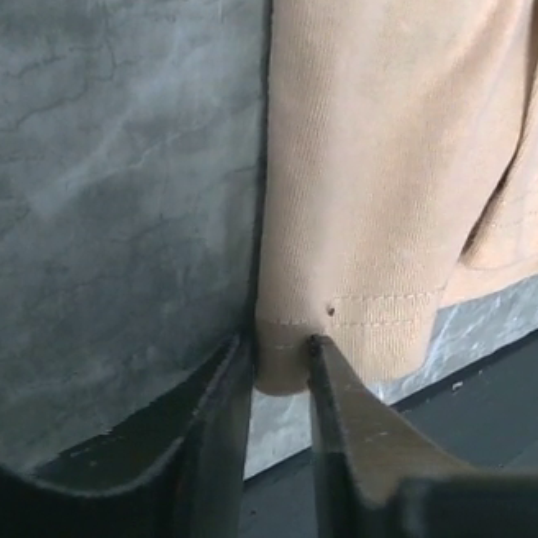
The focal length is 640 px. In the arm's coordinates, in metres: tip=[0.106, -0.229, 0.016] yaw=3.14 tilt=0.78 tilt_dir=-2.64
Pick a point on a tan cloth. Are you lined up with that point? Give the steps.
Tan cloth: pixel (501, 45)
Spot straight below the gripper: (277, 344)
Error right in the picture ≈ 0.065 m
Error up in the picture ≈ 0.060 m
Picture right, in the arm's axes = (cos(yaw), sin(yaw)) = (cos(3.14), sin(3.14)) = (-1.000, 0.002)
Picture up, in the arm's axes = (-sin(yaw), cos(yaw)) = (-0.002, -1.000)
Move = error right × picture right + error up × picture up = 0.065 × (-1.000, 0.002) + 0.060 × (-0.002, -1.000) = (-0.065, -0.060) m
Target = tip + move = (0.106, -0.229) + (-0.065, -0.060) = (0.041, -0.289) m
Distance to move = √((-0.065)² + (-0.060)²) = 0.088 m
Lined up (within 0.02 m)? 0.088 ≥ 0.02, so no
